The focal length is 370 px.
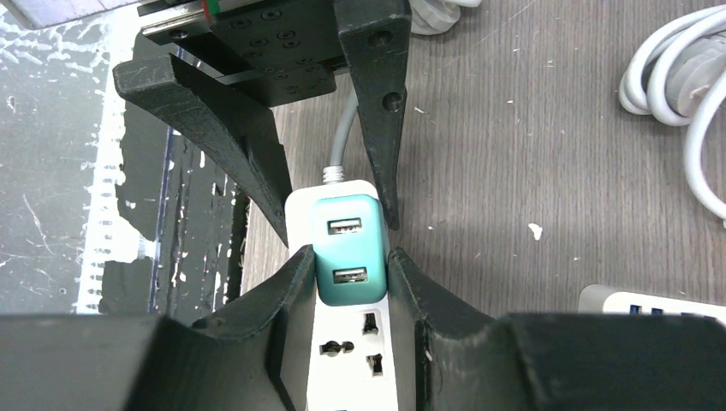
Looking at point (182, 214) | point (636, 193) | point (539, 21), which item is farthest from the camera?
point (182, 214)

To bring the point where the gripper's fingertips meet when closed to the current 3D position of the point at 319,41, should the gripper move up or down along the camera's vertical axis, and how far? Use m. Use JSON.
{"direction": "up", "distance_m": 0.080}

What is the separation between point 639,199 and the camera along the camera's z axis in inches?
8.37

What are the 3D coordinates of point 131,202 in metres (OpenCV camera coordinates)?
(-0.174, -0.006, 0.282)

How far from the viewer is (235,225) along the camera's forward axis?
0.266m

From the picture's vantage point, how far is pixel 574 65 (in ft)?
0.747

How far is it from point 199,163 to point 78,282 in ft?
0.443

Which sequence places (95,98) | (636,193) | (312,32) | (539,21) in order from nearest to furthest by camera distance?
(312,32)
(636,193)
(539,21)
(95,98)

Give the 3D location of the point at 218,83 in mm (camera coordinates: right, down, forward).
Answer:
(-55, -49, 144)

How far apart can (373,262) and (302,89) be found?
9.7 centimetres

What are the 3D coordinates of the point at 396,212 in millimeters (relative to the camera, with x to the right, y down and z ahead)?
(20, 1, 194)

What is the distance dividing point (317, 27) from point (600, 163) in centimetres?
18.8

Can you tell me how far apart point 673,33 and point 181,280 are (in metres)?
0.335

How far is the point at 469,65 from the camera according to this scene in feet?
0.793

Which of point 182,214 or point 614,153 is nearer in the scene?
point 614,153

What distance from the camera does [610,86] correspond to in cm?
22.2

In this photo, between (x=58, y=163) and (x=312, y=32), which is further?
(x=58, y=163)

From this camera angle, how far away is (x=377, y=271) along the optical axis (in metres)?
0.132

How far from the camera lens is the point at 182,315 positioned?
0.874 feet

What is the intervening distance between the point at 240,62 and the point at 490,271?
17.8 cm

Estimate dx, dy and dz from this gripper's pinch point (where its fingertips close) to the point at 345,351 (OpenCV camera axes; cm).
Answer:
(-0.3, 5.0, 2.8)

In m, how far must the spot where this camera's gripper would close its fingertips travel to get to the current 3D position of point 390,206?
0.047

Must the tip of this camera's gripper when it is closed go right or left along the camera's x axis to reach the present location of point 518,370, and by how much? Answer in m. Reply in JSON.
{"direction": "right", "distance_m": 0.018}

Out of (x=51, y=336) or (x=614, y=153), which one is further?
(x=614, y=153)

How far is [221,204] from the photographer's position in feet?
0.882

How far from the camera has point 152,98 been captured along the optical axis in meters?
0.118

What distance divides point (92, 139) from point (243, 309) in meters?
0.296
